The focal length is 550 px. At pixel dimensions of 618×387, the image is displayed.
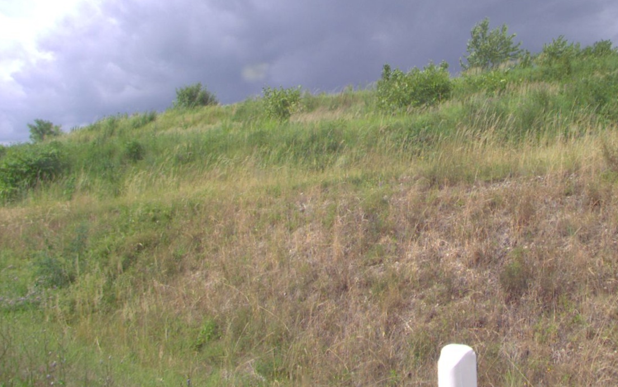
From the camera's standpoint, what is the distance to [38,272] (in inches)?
367

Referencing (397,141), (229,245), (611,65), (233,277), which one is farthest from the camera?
(611,65)

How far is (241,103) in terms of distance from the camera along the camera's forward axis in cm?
3260

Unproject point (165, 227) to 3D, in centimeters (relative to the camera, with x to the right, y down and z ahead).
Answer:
(-246, 57, 1006)

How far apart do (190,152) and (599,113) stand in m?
13.8

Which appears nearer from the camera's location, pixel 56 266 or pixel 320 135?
pixel 56 266

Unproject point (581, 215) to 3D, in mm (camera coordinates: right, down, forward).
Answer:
(3114, 244, 5916)

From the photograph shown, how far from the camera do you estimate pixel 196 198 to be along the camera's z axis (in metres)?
10.5

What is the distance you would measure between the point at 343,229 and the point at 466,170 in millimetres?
1968

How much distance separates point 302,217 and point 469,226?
2.90 meters

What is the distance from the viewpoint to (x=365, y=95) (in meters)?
26.6

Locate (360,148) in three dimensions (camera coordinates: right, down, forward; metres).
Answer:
(1.51, -1.27, 15.93)

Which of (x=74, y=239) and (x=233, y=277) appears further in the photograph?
(x=74, y=239)

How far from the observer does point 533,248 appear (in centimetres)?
547

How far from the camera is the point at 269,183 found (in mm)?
11368

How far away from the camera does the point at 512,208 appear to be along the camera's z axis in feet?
21.2

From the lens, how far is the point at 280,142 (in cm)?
1921

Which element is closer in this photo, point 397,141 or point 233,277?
point 233,277

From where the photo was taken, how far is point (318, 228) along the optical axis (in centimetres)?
816

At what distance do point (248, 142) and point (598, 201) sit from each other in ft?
50.5

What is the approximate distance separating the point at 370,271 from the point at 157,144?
17.9m

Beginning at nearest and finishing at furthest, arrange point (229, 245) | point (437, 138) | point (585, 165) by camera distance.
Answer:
point (585, 165)
point (229, 245)
point (437, 138)

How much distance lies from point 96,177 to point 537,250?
20913 mm
